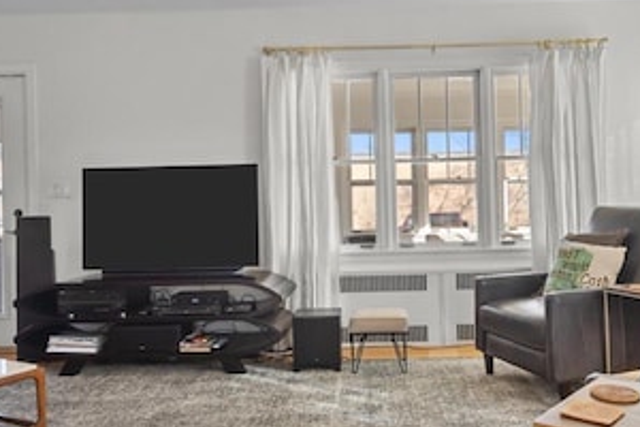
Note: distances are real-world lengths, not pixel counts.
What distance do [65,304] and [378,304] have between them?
80.5 inches

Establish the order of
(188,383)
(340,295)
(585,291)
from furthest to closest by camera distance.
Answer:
(340,295)
(188,383)
(585,291)

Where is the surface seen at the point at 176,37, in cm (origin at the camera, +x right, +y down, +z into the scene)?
(-101, -125, 482)

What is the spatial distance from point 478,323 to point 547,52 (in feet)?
6.43

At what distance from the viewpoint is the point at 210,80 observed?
4.80 metres

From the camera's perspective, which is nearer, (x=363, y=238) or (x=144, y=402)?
(x=144, y=402)

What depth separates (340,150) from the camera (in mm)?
4830

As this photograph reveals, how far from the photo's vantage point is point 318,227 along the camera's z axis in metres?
4.58

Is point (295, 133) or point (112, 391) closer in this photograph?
point (112, 391)

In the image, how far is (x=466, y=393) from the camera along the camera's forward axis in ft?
11.5

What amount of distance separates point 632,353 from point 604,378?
184 cm

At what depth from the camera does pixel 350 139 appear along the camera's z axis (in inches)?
190

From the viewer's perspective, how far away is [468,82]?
4.75 meters

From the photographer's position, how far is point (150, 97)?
4843 mm

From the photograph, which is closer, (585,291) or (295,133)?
(585,291)

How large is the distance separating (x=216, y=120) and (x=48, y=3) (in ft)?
4.38

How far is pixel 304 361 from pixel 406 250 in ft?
3.68

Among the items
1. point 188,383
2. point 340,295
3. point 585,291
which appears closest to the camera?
point 585,291

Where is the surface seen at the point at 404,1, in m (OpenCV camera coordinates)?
(0.59, -1.46, 4.55)

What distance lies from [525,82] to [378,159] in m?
1.17

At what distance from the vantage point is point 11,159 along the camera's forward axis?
489 cm

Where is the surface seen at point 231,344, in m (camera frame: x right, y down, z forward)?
(-0.53, 0.80, 4.10)

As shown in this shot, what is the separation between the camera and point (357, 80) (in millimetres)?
4790
